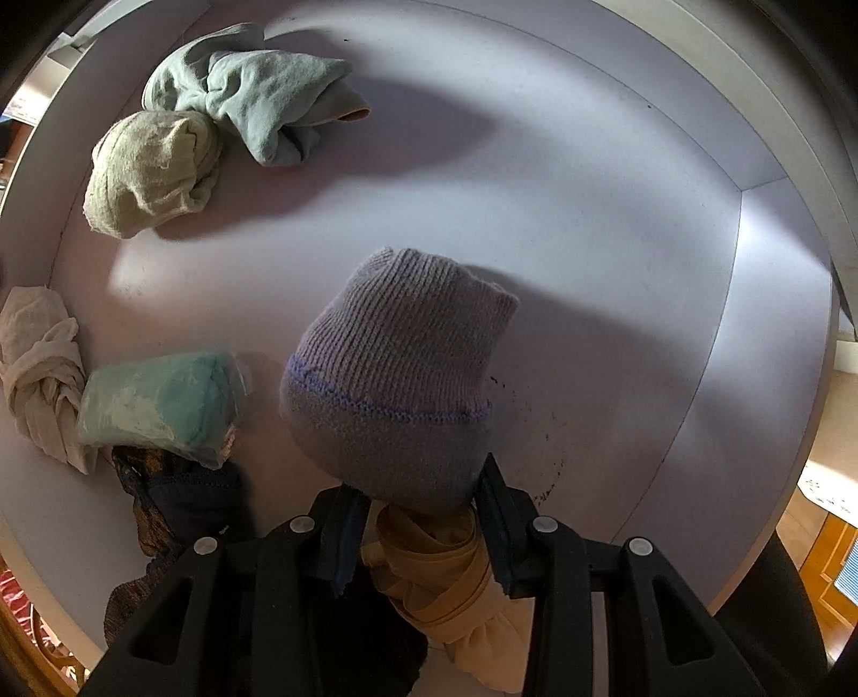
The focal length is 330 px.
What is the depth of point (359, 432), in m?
0.09
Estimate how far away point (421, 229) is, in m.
0.14
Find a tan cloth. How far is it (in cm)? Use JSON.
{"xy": [418, 560], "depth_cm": 9.1}
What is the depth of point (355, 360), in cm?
8.7
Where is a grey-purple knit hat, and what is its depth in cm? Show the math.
Pixel: (382, 390)
Edges: (361, 491), (433, 255)
Span in pixels = √((433 − 361)² + (491 − 255)²) = 247 px
Actual span ≈ 6.9 cm
Distance = focal length × actual span ÷ span in pixels = 330 × 6.9 ÷ 247 = 9.2 cm
